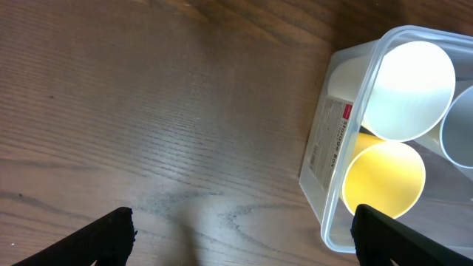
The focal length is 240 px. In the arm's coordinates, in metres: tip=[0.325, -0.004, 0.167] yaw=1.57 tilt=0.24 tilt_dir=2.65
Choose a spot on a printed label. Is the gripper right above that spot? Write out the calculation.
Printed label: pixel (335, 108)
Spot straight below the gripper: (219, 124)
Offset right in the image ~ 0.105 m
Offset up in the image ~ 0.026 m
Image right, in the arm's axes = (cos(yaw), sin(yaw)) = (cos(1.57), sin(1.57)) = (0.001, 1.000)
Image up, in the arm's axes = (-sin(yaw), cos(yaw)) = (-1.000, 0.001)
Move = offset right * image right + offset up * image up = 0.105 * (0.001, 1.000) + 0.026 * (-1.000, 0.001) = (-0.026, 0.105) m
Goal = tip + move = (0.325, -0.004) + (-0.026, 0.105) = (0.299, 0.101) m
Length of the move = sqrt((-0.026)**2 + 0.105**2) = 0.108 m
Lined up (within 0.02 m)? 0.108 >= 0.02, so no
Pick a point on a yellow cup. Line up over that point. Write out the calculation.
Yellow cup: pixel (385, 177)
Spot straight below the gripper: (219, 124)
Offset right in the image ~ 0.164 m
Offset up in the image ~ -0.043 m
Image right, in the arm's axes = (cos(yaw), sin(yaw)) = (cos(1.57), sin(1.57)) = (0.001, 1.000)
Image up, in the arm's axes = (-sin(yaw), cos(yaw)) = (-1.000, 0.001)
Move = offset right * image right + offset up * image up = 0.164 * (0.001, 1.000) + (-0.043) * (-1.000, 0.001) = (0.043, 0.164) m
Goal = tip + move = (0.325, -0.004) + (0.043, 0.164) = (0.368, 0.160) m
Length of the move = sqrt(0.043**2 + 0.164**2) = 0.170 m
Already lined up (within 0.02 m)? 0.170 >= 0.02, so no
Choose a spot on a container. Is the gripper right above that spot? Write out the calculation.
Container: pixel (439, 217)
Spot straight below the gripper: (219, 124)
Offset right in the image ~ 0.307 m
Offset up in the image ~ -0.136 m
Image right, in the arm's axes = (cos(yaw), sin(yaw)) = (cos(1.57), sin(1.57)) = (0.001, 1.000)
Image up, in the arm's axes = (-sin(yaw), cos(yaw)) = (-1.000, 0.001)
Move = offset right * image right + offset up * image up = 0.307 * (0.001, 1.000) + (-0.136) * (-1.000, 0.001) = (0.136, 0.307) m
Goal = tip + move = (0.325, -0.004) + (0.136, 0.307) = (0.461, 0.303) m
Length of the move = sqrt(0.136**2 + 0.307**2) = 0.336 m
Lined up (within 0.02 m)? 0.336 >= 0.02, so no
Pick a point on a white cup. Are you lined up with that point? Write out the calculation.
White cup: pixel (409, 102)
Spot straight below the gripper: (219, 124)
Offset right in the image ~ 0.153 m
Offset up in the image ~ 0.035 m
Image right, in the arm's axes = (cos(yaw), sin(yaw)) = (cos(1.57), sin(1.57)) = (0.001, 1.000)
Image up, in the arm's axes = (-sin(yaw), cos(yaw)) = (-1.000, 0.001)
Move = offset right * image right + offset up * image up = 0.153 * (0.001, 1.000) + 0.035 * (-1.000, 0.001) = (-0.035, 0.153) m
Goal = tip + move = (0.325, -0.004) + (-0.035, 0.153) = (0.290, 0.149) m
Length of the move = sqrt((-0.035)**2 + 0.153**2) = 0.157 m
Lined up (within 0.02 m)? 0.157 >= 0.02, so no
